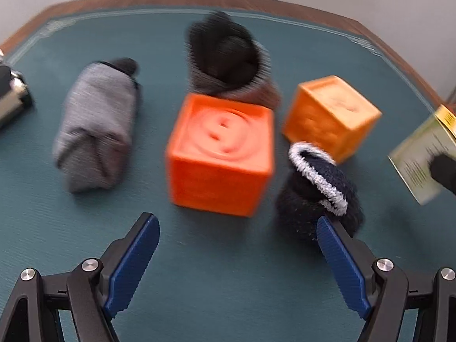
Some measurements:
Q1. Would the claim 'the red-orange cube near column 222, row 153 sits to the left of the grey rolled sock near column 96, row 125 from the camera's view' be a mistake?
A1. yes

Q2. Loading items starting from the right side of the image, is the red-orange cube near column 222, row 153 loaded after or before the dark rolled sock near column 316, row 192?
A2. after

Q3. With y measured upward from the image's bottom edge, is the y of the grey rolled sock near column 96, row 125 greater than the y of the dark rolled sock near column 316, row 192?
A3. yes

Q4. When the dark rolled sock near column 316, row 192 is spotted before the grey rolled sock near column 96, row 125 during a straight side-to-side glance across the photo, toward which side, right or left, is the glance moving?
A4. left

